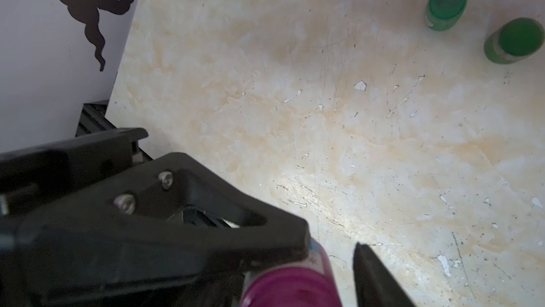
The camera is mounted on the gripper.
(1) Numbering the items starting from the image's right edge, which gets number 1, the green jar seen at <516, 40> or the magenta paint jar seen at <299, 295>?
Solution: the green jar
(2) Which would a vertical shutter slit moving right-to-left across the frame expose last, the green jar seen at <516, 40> or the magenta paint jar seen at <299, 295>?
Solution: the magenta paint jar
(3) Reading the picture upward from its lower edge, which comes last, the magenta paint jar seen at <299, 295> or the green jar seen at <516, 40>?
Solution: the green jar
(4) Advising a photographer using on-camera flash on two matching objects: which risks being overexposed, the green jar seen at <516, 40> or the magenta paint jar seen at <299, 295>?
Solution: the magenta paint jar
